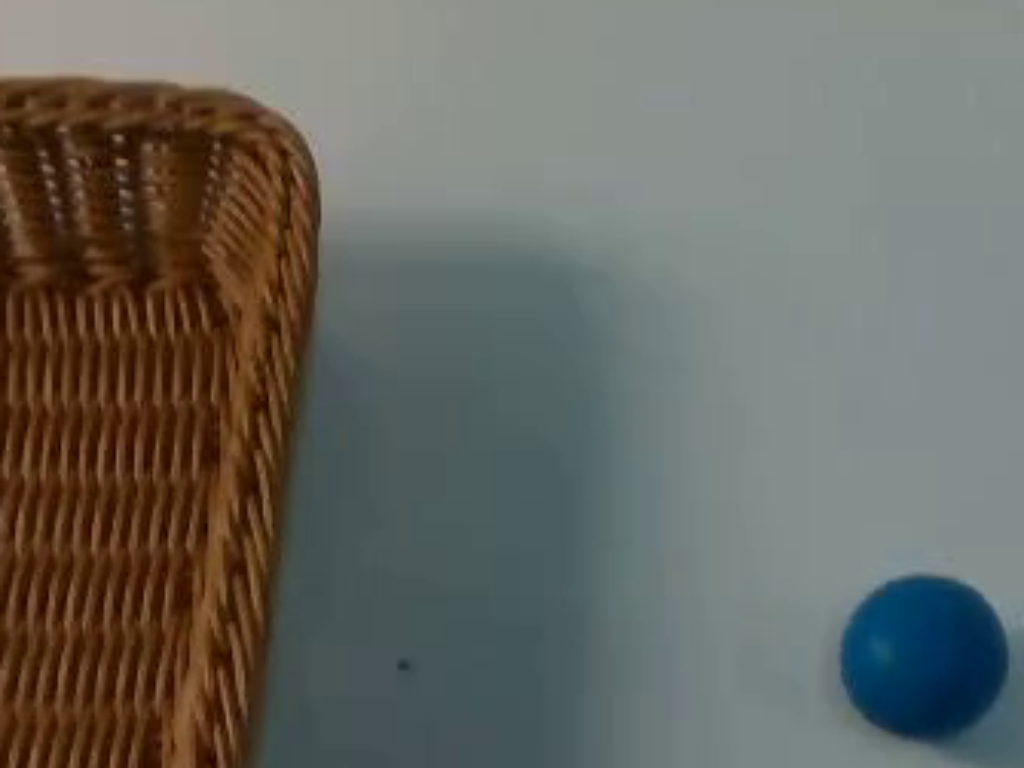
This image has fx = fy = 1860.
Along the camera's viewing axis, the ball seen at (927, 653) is 47.7 centimeters out.
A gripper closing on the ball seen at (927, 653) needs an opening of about 4.4 centimeters.
